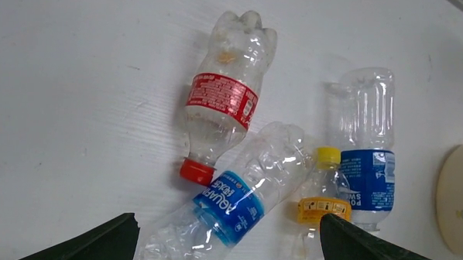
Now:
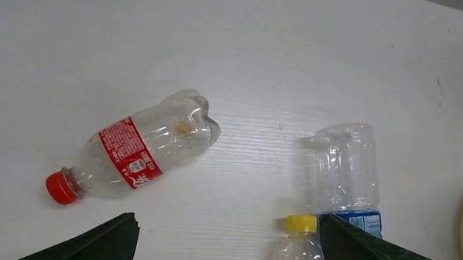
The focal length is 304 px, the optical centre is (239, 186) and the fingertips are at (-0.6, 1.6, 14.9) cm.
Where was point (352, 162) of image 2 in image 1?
[373, 104]
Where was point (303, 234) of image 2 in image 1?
[329, 167]
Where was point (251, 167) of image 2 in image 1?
[281, 103]
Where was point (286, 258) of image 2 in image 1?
[314, 186]
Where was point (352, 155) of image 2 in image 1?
[373, 98]
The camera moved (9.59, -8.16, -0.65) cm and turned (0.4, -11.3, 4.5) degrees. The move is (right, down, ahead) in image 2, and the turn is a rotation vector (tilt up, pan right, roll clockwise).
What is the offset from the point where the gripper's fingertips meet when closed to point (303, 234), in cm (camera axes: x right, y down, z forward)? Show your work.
Match in image 1: (329, 167)
Lens distortion: small
Without the rotation = (329, 167) rotated by (-0.4, 11.3, -4.5) degrees = (397, 158)
Parallax in x = 397 - 303 = 94 px
Pixels from centre = 397 - 239 = 158 px
Depth = (focal length · move right - pixels from centre · move ahead) / parallax = (304 · 9.59 - 158 · (-0.65)) / 94 = (2915.36 - (-102.7)) / 94 = 3018.06 / 94 = 32.1 cm
Right of the camera = (x - centre x) · depth / focal length = (303 - 239) · 32.1 / 304 = 6.8 cm
Down from the camera = (y - centre y) · depth / focal length = (234 - 186) · 32.1 / 304 = 5.1 cm
From the fingertips = (right, down, depth) - fingertips = (6.8, 5.1, 32.1) - (-0.6, 1.6, 14.9) = (7.4, 3.5, 17.2) cm
Between the fingers? no
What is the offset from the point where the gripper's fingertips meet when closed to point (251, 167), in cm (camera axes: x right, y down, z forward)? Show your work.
Match in image 1: (281, 103)
Lens distortion: small
Without the rotation = (281, 103) rotated by (-0.4, 11.3, -4.5) degrees = (337, 96)
Parallax in x = 337 - 251 = 86 px
Pixels from centre = 337 - 239 = 98 px
Depth = (focal length · move right - pixels from centre · move ahead) / parallax = (304 · 9.59 - 98 · (-0.65)) / 86 = (2915.36 - (-63.7)) / 86 = 2979.06 / 86 = 34.6 cm
Right of the camera = (x - centre x) · depth / focal length = (251 - 239) · 34.6 / 304 = 1.4 cm
Down from the camera = (y - centre y) · depth / focal length = (167 - 186) · 34.6 / 304 = -2.2 cm
From the fingertips = (right, down, depth) - fingertips = (1.4, -2.2, 34.6) - (-0.6, 1.6, 14.9) = (2.0, -3.8, 19.7) cm
Between the fingers? no
